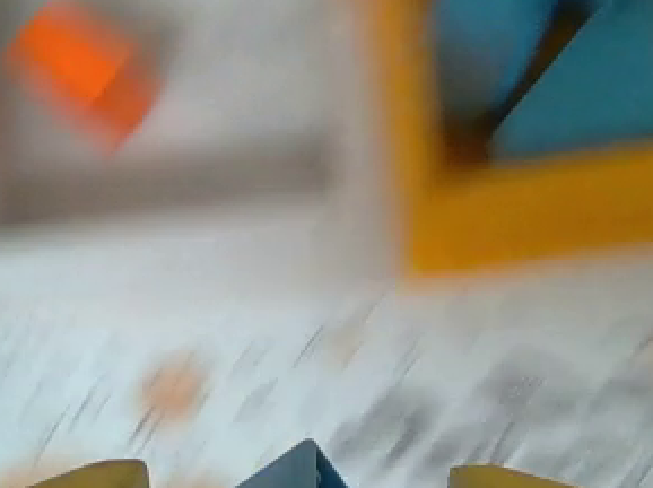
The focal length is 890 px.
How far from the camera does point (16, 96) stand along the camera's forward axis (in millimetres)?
271

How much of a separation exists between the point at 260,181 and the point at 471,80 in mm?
75

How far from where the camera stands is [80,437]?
249 millimetres

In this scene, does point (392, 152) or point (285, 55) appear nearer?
point (392, 152)

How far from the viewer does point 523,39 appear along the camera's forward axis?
0.203 meters

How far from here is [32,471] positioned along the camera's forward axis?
0.248m

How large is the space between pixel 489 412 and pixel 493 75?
0.297 ft

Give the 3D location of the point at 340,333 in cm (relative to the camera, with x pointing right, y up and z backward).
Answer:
(0.4, -2.4, -24.9)

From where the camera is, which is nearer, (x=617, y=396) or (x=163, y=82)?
(x=617, y=396)

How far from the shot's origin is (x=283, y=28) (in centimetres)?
27.1

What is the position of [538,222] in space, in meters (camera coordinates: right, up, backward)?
(0.050, 0.005, -0.209)

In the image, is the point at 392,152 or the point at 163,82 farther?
the point at 163,82

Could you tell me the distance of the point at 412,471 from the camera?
240mm

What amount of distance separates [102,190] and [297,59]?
71mm

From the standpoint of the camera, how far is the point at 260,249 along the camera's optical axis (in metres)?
0.211

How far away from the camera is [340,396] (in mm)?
246

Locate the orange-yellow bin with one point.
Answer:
(649, 190)

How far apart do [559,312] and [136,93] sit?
0.441 feet
